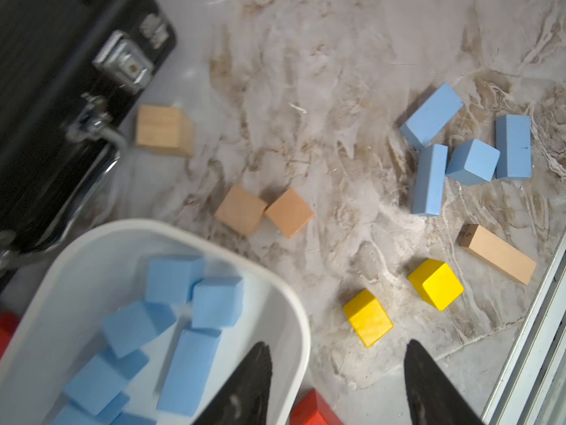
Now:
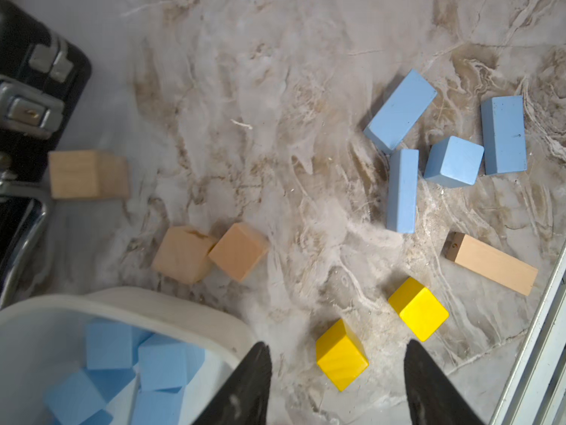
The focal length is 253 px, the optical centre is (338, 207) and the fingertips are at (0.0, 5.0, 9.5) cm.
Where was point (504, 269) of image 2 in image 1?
[509, 258]
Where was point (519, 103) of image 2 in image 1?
[528, 122]
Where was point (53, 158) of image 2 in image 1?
[143, 110]
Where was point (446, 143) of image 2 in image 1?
[469, 144]
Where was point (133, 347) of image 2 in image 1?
[189, 285]
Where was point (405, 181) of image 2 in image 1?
[435, 171]
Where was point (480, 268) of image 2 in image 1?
[489, 256]
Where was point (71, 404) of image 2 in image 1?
[126, 332]
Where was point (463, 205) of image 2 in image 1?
[477, 201]
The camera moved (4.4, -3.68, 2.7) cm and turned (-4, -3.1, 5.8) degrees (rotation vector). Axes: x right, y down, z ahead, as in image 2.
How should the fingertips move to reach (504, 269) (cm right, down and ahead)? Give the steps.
Same point in image 1: (509, 258)
Lens distortion: small
Without the rotation = (509, 258) rotated by (4, 3.1, -5.8) degrees = (532, 223)
Parallax in y = 223 − 269 = -46 px
Pixels from centre = 223 − 207 = 16 px
Depth = (focal length × move down − pixels from centre × move ahead) ÷ parallax = (253 × (-3.68) − 16 × 2.7) ÷ (-46) = (-931.04 − 43.2) ÷ (-46) = -974.24 ÷ (-46) = 21.2 cm
Right of the camera ≈ 13.9 cm
Down from the camera ≈ 4.8 cm
Offset = (right, down, depth) − fingertips = (13.9, 4.8, 21.2) − (0.0, 5.0, 9.5) = (13.9, -0.2, 11.7) cm
If I closed now, would that point be between the fingertips? no
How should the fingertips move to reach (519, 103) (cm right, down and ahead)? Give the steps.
Same point in image 1: (528, 122)
Lens distortion: small
Without the rotation = (528, 122) rotated by (4, 3.1, -5.8) degrees = (545, 76)
Parallax in y = 76 − 103 = -27 px
Pixels from centre = 76 − 207 = -131 px
Depth = (focal length × move down − pixels from centre × move ahead) ÷ parallax = (253 × (-3.68) − (-131) × 2.7) ÷ (-27) = (-931.04 − (-353.7)) ÷ (-27) = -577.34 ÷ (-27) = 21.4 cm
Right of the camera ≈ 15.3 cm
Down from the camera ≈ -8.3 cm
Offset = (right, down, depth) − fingertips = (15.3, -8.3, 21.4) − (0.0, 5.0, 9.5) = (15.3, -13.3, 11.9) cm
If I closed now, would that point be between the fingertips? no
